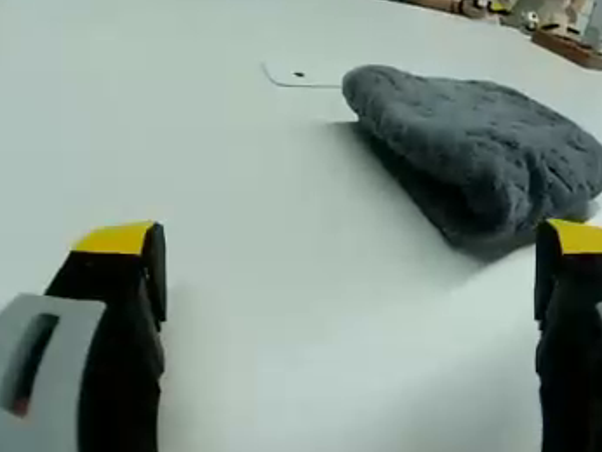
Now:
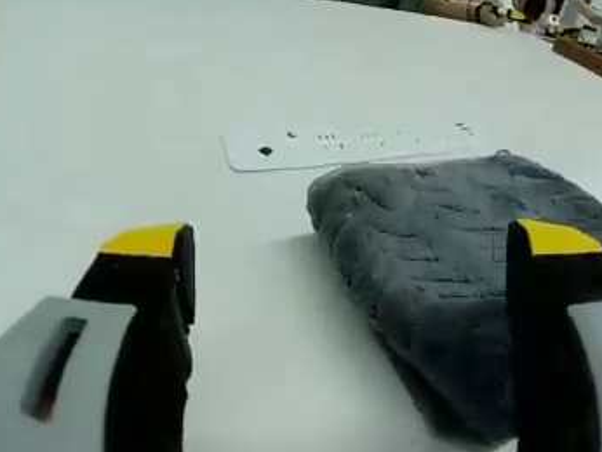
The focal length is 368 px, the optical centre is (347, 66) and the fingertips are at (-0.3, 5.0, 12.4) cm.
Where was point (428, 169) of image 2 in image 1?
[425, 78]
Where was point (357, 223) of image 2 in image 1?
[381, 90]
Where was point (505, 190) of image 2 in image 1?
[482, 95]
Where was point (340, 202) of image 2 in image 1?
[368, 79]
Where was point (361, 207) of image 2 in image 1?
[382, 83]
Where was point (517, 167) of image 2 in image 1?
[492, 87]
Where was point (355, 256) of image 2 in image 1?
[382, 107]
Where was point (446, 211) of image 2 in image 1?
[441, 98]
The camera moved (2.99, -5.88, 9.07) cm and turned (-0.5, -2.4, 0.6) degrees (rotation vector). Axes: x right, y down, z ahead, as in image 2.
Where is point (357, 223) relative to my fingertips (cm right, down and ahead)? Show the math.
Same point in image 1: (381, 90)
Lens distortion: small
Without the rotation = (381, 90) rotated by (0.5, 2.4, -0.6) degrees = (397, 86)
Shift in y = 86 - 223 = -137 px
Pixels from centre = 86 - 66 = 20 px
Depth = (focal length · move down - pixels from centre · move ahead) / shift = (368 · (-5.88) - 20 · 9.07) / (-137) = (-2163.84 - 181.4) / (-137) = -2345.24 / (-137) = 17.1 cm
Right of the camera ≈ 0.5 cm
Down from the camera ≈ 7.8 cm
From the fingertips = (right, down, depth) - fingertips = (0.5, 7.8, 17.1) - (-0.3, 5.0, 12.4) = (0.8, 2.8, 4.7) cm
Would closing now pinch that exact spot? no
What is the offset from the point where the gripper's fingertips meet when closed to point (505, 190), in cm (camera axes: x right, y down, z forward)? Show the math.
Same point in image 1: (482, 95)
Lens distortion: too large to triangulate
Estimated depth ≈ 21.3 cm
Right of the camera ≈ 10.2 cm
Down from the camera ≈ 8.1 cm
From the fingertips = (right, down, depth) - fingertips = (10.2, 8.1, 21.3) - (-0.3, 5.0, 12.4) = (10.5, 3.1, 8.9) cm
Would closing now pinch that exact spot? no
